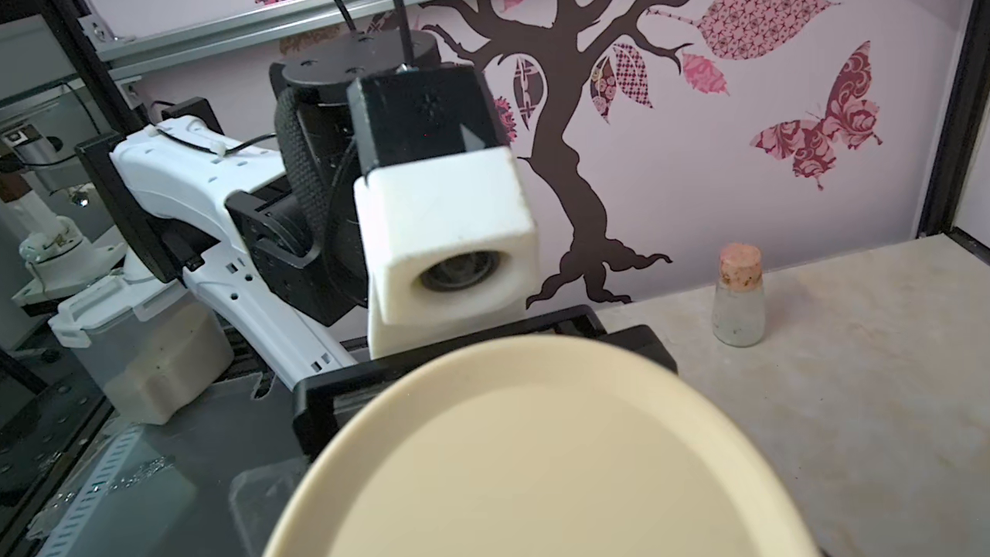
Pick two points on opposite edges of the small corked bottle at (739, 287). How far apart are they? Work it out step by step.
Actual size ≈ 12.2 cm
Edges: (739, 244), (739, 346)
Size in pixels = 346 - 244 = 102 px
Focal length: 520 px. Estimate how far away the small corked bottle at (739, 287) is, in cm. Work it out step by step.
Distance from the camera = focal length * actual size / size in pixels = 520 * 12.2 / 102 = 62.2 cm
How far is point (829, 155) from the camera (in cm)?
72.6
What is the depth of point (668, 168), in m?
0.72
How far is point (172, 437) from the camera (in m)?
0.71
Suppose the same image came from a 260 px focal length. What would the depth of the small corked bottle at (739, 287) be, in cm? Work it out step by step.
Distance from the camera = focal length * actual size / size in pixels = 260 * 12.2 / 102 = 31.1 cm
